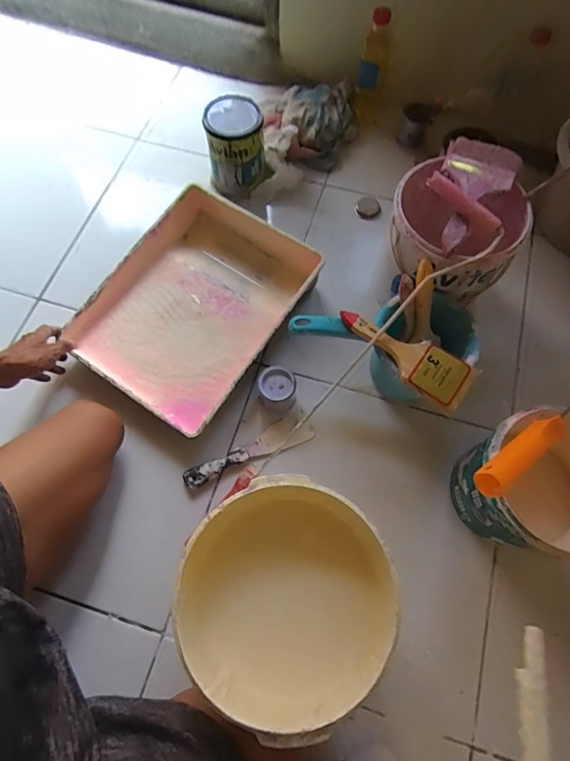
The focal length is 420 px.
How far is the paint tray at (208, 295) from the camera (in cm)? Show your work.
Edges: (261, 219), (127, 396)
True size across the view ≈ 37.0 cm
Size in the image = √((261 − 127)² + (396 − 219)²) = 222 px
Distance = focal length × true size / size in the image = 420 × 37.0 / 222 = 70.0 cm
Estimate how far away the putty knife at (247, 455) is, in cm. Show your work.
Edges: (183, 484), (309, 421)
True size across the view ≈ 21.2 cm
Size in the image = √((309 − 183)² + (484 − 421)²) = 141 px
Distance = focal length × true size / size in the image = 420 × 21.2 / 141 = 63.1 cm
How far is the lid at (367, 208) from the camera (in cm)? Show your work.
Edges: (354, 208), (381, 208)
True size across the view ≈ 5.2 cm
Size in the image = 381 − 354 = 27 px
Distance = focal length × true size / size in the image = 420 × 5.2 / 27 = 80.9 cm
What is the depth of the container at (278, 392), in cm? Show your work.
Edges: (276, 366), (276, 412)
True size across the view ≈ 7.1 cm
Size in the image = 412 − 366 = 46 px
Distance = focal length × true size / size in the image = 420 × 7.1 / 46 = 64.8 cm
